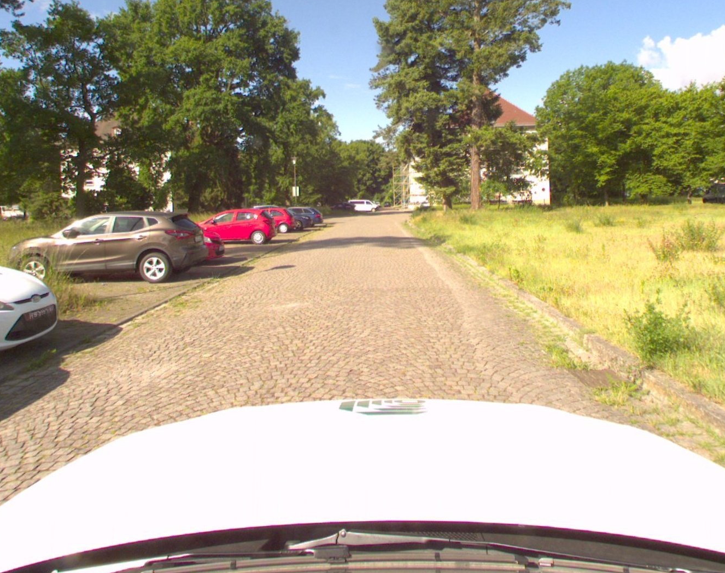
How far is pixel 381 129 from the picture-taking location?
47.5m

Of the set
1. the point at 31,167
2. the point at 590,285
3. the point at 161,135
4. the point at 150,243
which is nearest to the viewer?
the point at 590,285

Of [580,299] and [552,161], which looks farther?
[552,161]

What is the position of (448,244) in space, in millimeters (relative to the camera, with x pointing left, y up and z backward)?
(-2900, 1421, -17854)

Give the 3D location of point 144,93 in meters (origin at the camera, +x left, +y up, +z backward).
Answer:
(17.88, 15.59, -41.88)

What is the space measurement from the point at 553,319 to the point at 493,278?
3.57 m

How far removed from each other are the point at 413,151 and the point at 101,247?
3371 cm

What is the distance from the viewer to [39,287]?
671 centimetres

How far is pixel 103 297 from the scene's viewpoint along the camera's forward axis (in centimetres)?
1029

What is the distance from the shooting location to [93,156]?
45.2 meters

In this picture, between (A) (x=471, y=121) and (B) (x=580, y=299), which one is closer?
(B) (x=580, y=299)

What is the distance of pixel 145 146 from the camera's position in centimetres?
4069

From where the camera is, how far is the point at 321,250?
695 inches

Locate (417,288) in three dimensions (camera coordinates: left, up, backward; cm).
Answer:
(-97, -1, -947)

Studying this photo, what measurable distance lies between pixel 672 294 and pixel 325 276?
6.60m

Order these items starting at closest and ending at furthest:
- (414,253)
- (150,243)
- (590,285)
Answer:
(590,285)
(150,243)
(414,253)

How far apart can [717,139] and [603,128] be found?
1118cm

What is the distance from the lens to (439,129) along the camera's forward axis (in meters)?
41.5

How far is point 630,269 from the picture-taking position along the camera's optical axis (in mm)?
10250

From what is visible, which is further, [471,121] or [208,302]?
[471,121]

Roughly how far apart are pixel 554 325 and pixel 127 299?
7433 millimetres

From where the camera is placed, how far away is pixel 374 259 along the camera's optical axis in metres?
14.2

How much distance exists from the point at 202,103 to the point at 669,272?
1812 inches
